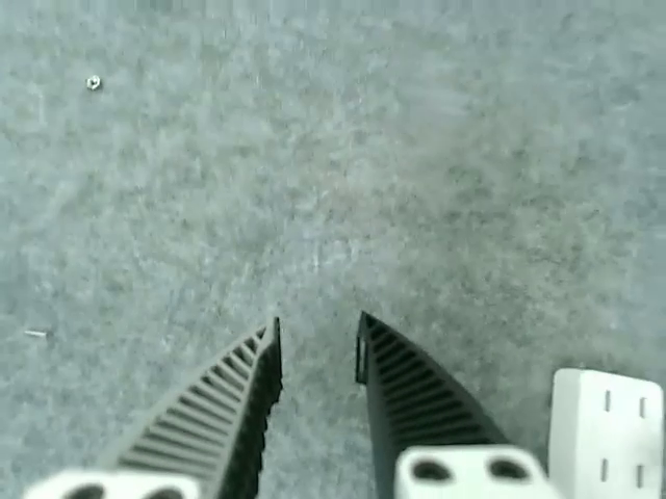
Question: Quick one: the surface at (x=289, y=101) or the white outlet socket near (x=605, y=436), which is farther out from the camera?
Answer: surface at (x=289, y=101)

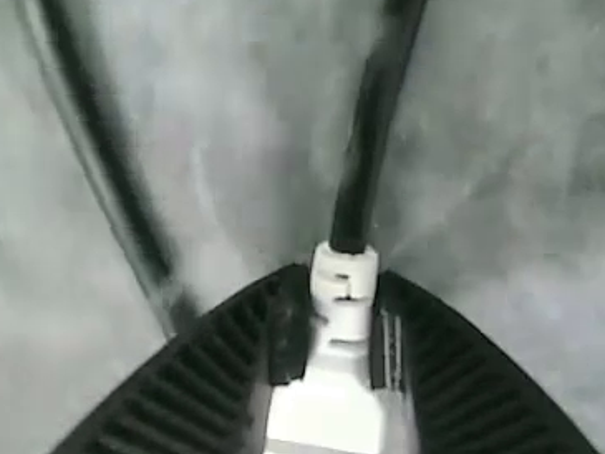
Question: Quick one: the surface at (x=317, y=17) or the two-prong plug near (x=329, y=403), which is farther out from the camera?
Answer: two-prong plug near (x=329, y=403)

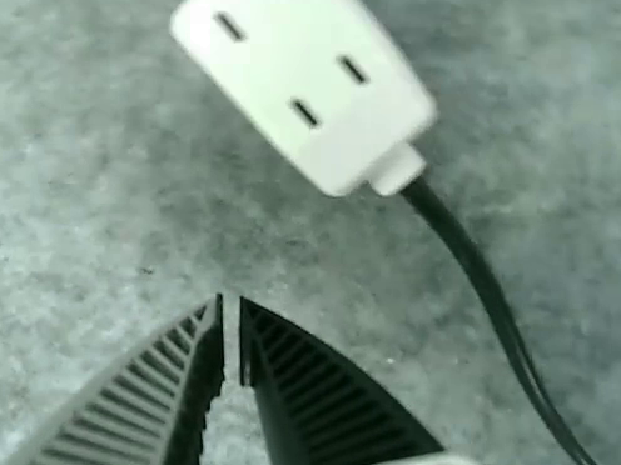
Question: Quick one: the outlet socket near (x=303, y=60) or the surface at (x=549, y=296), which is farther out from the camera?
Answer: surface at (x=549, y=296)

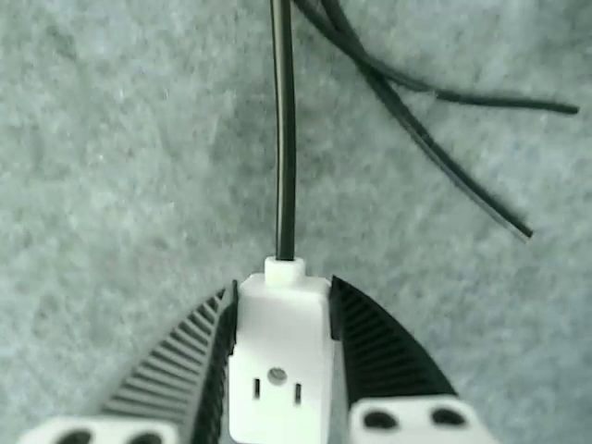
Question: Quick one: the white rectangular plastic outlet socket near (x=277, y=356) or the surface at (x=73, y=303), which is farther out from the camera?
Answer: surface at (x=73, y=303)

